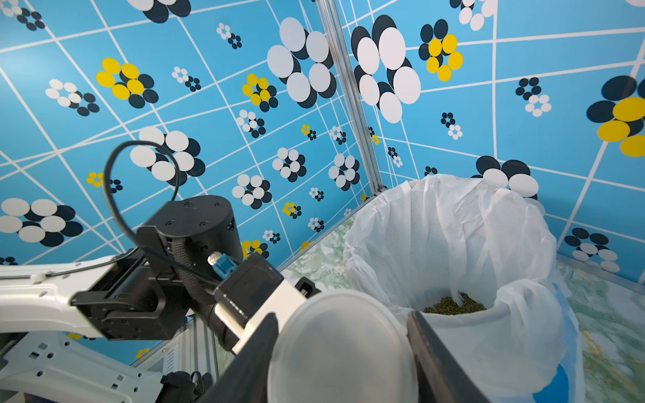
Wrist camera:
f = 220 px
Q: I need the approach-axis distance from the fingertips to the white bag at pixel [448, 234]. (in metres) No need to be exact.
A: About 0.27 metres
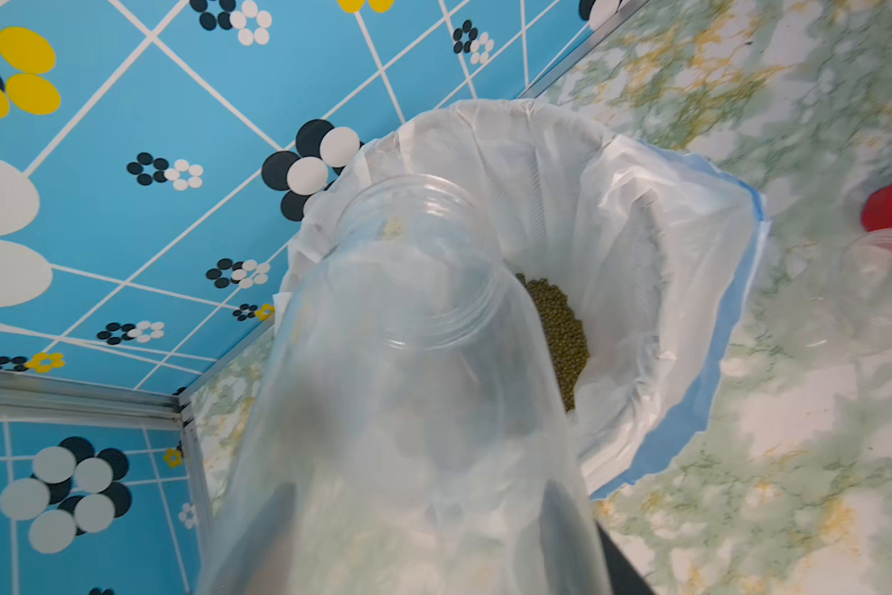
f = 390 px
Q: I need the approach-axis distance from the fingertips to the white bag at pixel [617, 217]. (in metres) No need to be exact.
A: About 0.14 metres
